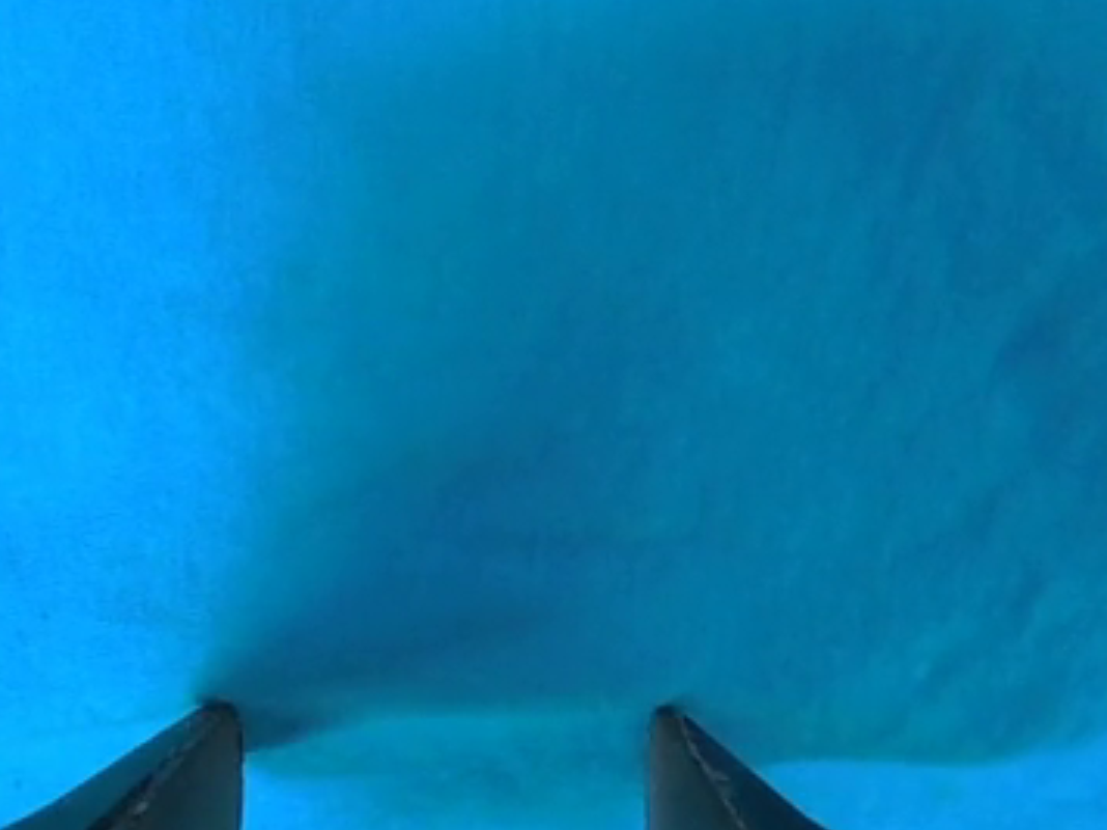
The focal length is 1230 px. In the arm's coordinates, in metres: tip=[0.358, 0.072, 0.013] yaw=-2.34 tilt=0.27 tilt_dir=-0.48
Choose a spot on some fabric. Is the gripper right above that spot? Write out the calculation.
Fabric: at (452, 312)
Going straight down, the gripper lands at: (437, 737)
Error right in the picture ≈ 0.003 m
Error up in the picture ≈ 0.054 m
Picture right, in the arm's axes = (cos(yaw), sin(yaw)) = (cos(-2.34), sin(-2.34)) = (-0.696, -0.718)
Picture up, in the arm's axes = (-sin(yaw), cos(yaw)) = (0.718, -0.696)
Move = error right * picture right + error up * picture up = 0.003 * (-0.696, -0.718) + 0.054 * (0.718, -0.696) = (0.037, -0.040) m
Target = tip + move = (0.358, 0.072) + (0.037, -0.040) = (0.395, 0.032) m
Distance to move = sqrt(0.037^2 + (-0.040)^2) = 0.054 m
Lined up (within 0.02 m)? 0.054 >= 0.02, so no
